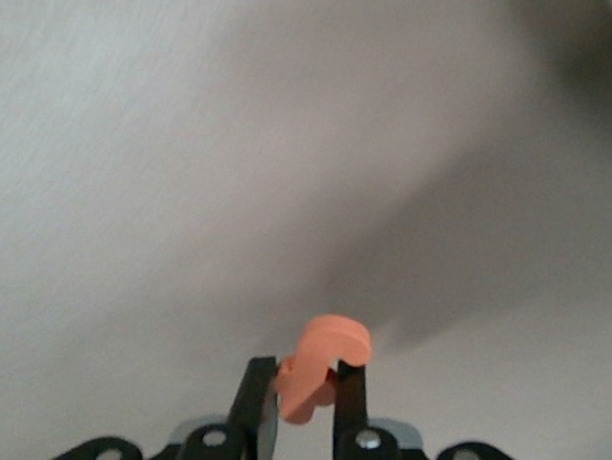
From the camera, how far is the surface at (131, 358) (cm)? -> 20.1 cm
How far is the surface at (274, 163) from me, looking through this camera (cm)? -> 17.7 cm
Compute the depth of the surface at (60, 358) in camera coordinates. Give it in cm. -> 20.2 cm
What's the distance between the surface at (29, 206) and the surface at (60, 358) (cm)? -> 5.2 cm
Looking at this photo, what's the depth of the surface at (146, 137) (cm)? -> 17.6 cm
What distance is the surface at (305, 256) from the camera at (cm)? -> 18.7 cm
